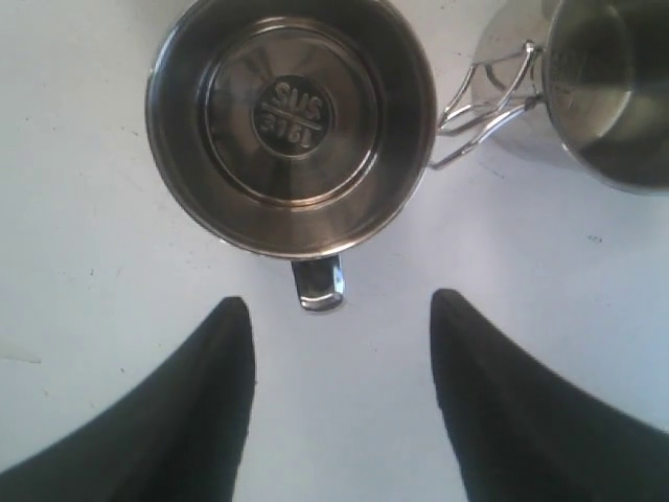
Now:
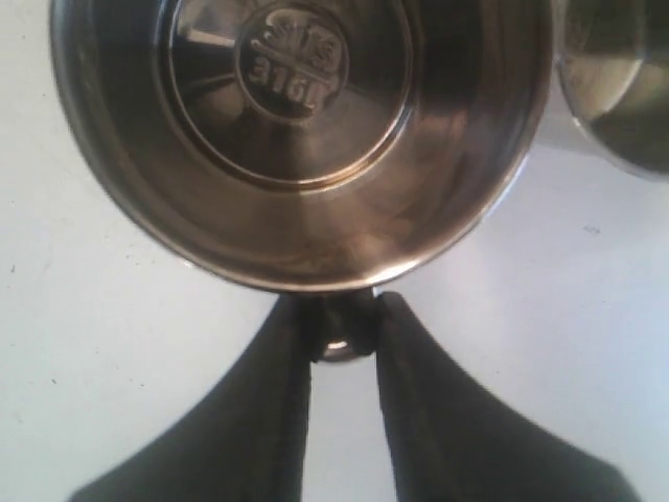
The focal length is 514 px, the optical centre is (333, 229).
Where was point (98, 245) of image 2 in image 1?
[164, 252]
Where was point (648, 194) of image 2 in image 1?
[646, 208]
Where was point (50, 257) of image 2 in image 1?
[124, 263]
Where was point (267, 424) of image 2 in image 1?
on the gripper
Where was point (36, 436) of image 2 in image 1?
hidden
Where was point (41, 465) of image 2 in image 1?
hidden
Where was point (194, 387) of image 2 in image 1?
hidden
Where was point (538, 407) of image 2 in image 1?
hidden
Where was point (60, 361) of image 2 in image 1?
[128, 352]
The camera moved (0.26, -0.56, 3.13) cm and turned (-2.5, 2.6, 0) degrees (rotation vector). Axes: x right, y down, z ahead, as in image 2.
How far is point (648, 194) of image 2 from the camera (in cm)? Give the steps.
Same point in image 1: (646, 208)
Lens distortion: small
Without the rotation = (646, 208) rotated by (2.5, -2.6, 0) degrees = (616, 186)
Parallax in x = 616 - 648 = -32 px
Pixels from centre = 616 - 333 = 283 px
Depth = (focal length * move right - pixels from centre * move ahead) / parallax = (514 * 0.26 - 283 * 3.13) / (-32) = (133.64 - 885.79) / (-32) = -752.15 / (-32) = 23.5 cm
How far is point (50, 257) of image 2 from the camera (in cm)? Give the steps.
Same point in image 1: (124, 263)
Lens distortion: small
Without the rotation = (124, 263) rotated by (2.5, -2.6, 0) degrees = (97, 241)
Parallax in x = 97 - 50 = 47 px
Pixels from centre = 97 - 333 = -236 px
Depth = (focal length * move right - pixels from centre * move ahead) / parallax = (514 * 0.26 - (-236) * 3.13) / 47 = (133.64 - (-738.68)) / 47 = 872.32 / 47 = 18.6 cm
